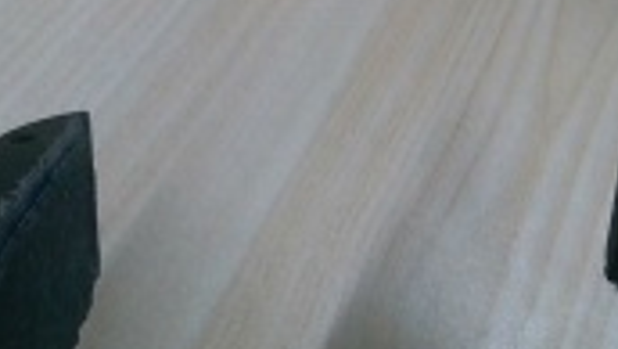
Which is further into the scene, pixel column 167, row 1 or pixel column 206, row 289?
pixel column 167, row 1
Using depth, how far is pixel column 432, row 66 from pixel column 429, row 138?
1.7cm
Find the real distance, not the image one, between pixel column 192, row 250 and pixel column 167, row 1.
5.0cm
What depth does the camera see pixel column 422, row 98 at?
15.0cm
